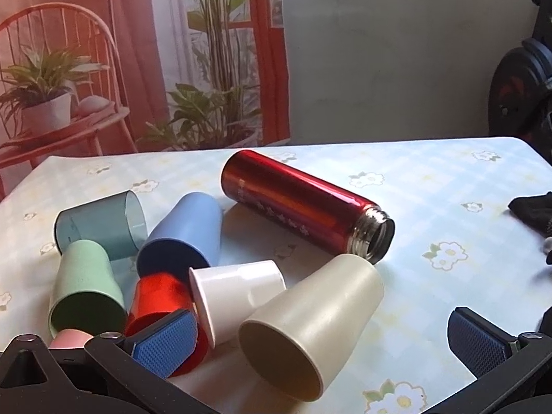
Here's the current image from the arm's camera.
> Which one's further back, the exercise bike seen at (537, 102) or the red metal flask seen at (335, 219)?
The exercise bike is farther.
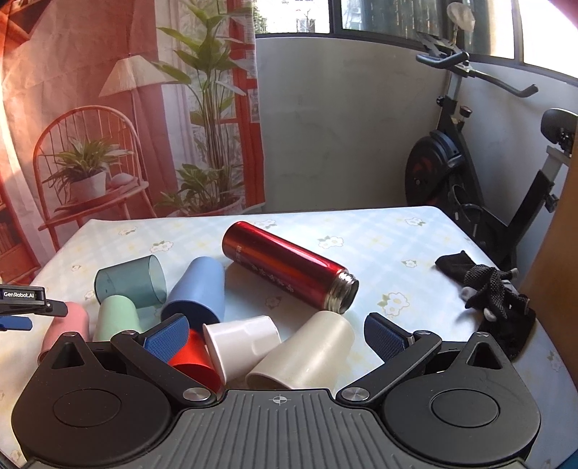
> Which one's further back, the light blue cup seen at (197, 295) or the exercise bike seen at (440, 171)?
The exercise bike is farther.
